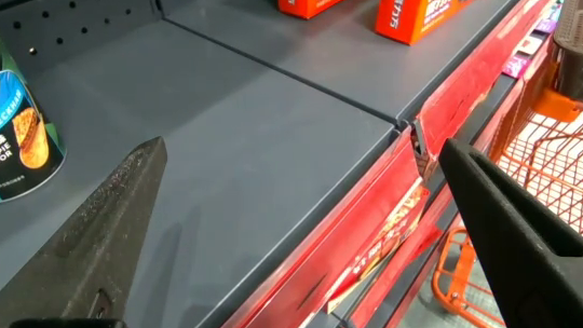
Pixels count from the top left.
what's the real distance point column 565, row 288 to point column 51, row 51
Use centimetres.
roughly 38.5 centimetres
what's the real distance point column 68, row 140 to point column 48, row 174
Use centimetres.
roughly 3.6 centimetres
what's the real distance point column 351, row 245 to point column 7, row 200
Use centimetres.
roughly 21.7 centimetres
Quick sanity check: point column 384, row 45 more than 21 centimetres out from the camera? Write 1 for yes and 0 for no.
1
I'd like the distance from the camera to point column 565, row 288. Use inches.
2.9 inches or so.
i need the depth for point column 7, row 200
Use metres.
Somewhere near 0.209 metres.
